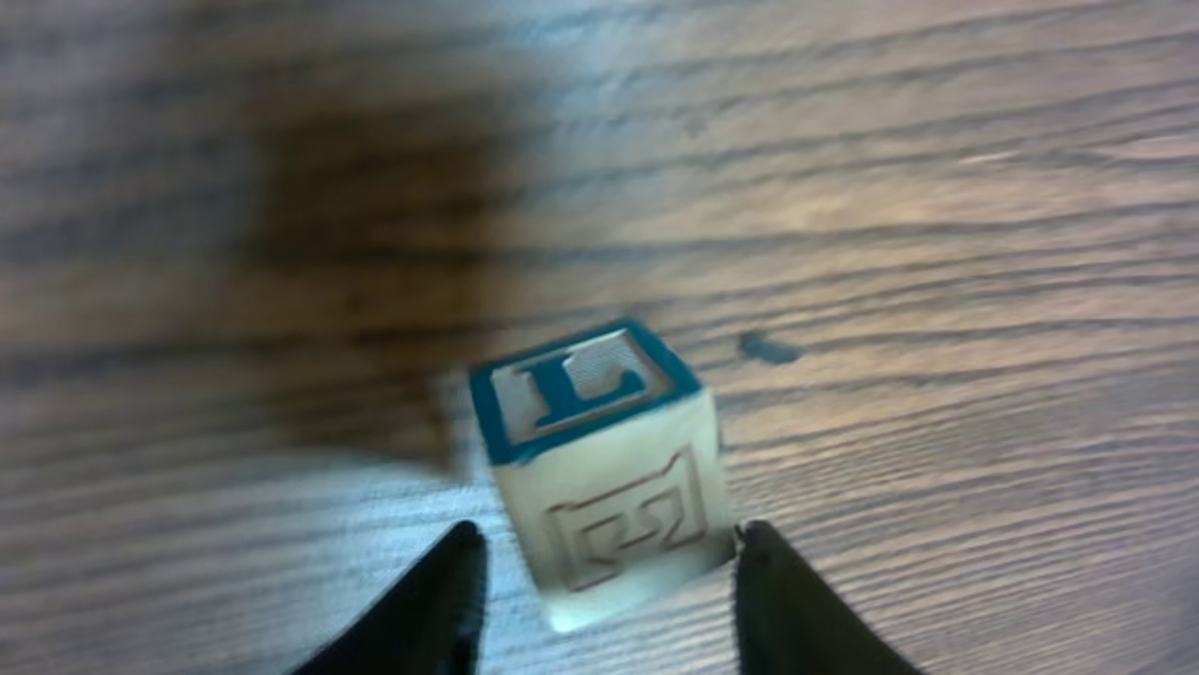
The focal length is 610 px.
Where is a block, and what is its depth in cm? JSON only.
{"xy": [592, 404], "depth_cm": 8.0}
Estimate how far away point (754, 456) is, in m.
0.123
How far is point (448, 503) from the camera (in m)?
0.108
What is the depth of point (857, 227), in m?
0.110
